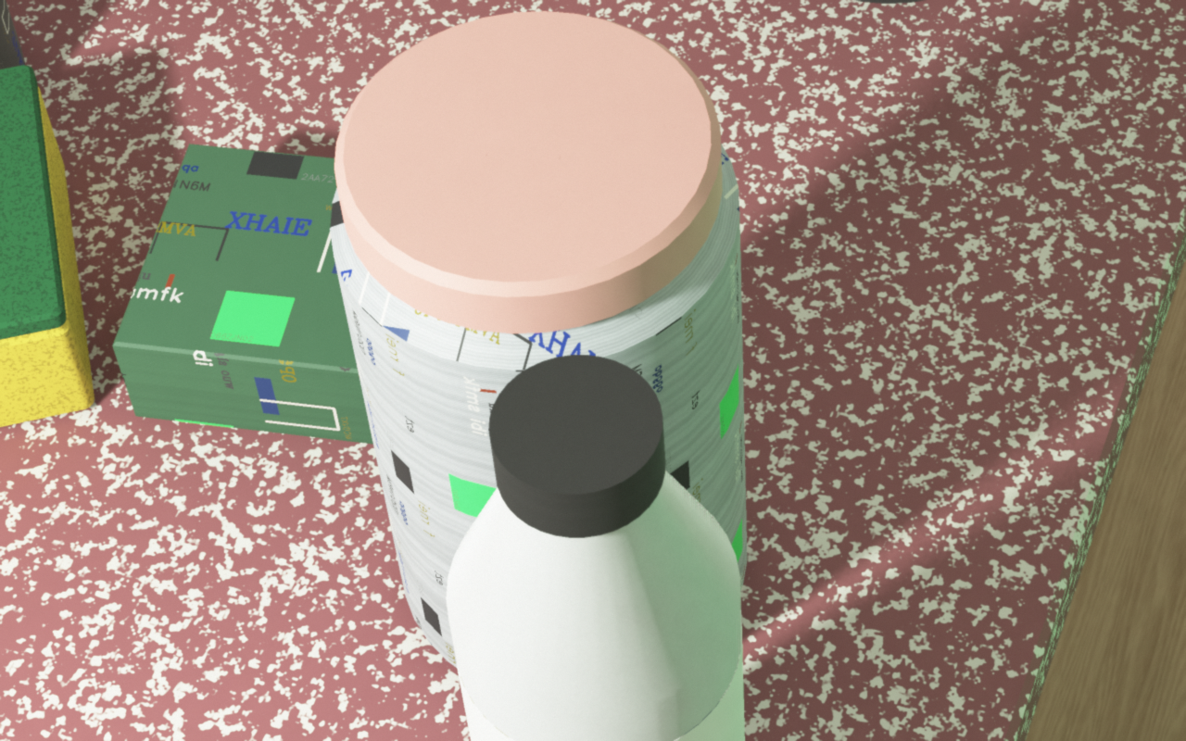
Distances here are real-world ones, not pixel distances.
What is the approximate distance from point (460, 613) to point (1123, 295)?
260mm

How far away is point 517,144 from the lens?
0.512 m

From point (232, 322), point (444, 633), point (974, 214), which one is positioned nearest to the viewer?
point (444, 633)

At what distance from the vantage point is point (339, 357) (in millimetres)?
636

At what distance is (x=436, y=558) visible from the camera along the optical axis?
57.1 cm

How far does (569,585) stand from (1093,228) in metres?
0.278

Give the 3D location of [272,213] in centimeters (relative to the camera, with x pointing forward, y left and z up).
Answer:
(66.6, 8.2, 4.0)

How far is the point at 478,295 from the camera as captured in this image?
49.1cm

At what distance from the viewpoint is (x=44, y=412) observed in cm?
66.4

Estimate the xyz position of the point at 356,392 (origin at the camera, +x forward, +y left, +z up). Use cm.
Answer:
(64.0, 5.8, -0.5)

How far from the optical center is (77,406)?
26.19 inches

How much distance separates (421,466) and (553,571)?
3.69 inches

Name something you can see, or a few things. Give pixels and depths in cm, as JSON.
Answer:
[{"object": "jar", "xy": [534, 256], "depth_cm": 49.4}]

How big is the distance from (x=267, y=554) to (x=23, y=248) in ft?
0.325

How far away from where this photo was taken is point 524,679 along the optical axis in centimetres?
46.9

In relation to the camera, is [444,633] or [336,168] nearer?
[336,168]

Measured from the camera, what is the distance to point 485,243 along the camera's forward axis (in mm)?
496

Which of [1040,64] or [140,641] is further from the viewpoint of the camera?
[1040,64]
